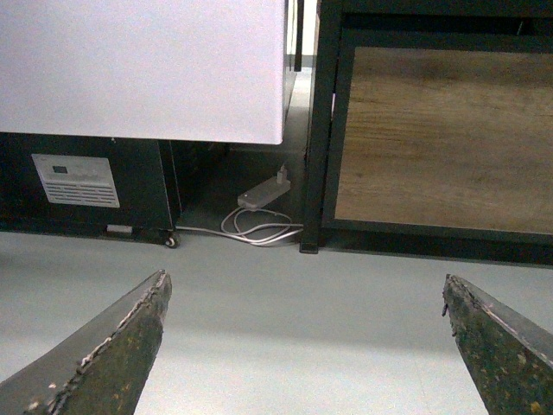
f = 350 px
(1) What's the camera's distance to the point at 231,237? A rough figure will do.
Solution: Somewhere near 104 centimetres.
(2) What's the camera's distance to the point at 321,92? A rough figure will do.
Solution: Somewhere near 77 centimetres.
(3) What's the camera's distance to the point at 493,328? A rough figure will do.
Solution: Somewhere near 8 centimetres.
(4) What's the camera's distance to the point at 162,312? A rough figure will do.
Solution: Somewhere near 9 centimetres.
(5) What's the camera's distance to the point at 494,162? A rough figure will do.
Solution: Somewhere near 82 centimetres.
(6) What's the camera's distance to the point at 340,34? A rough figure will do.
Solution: Somewhere near 72 centimetres.
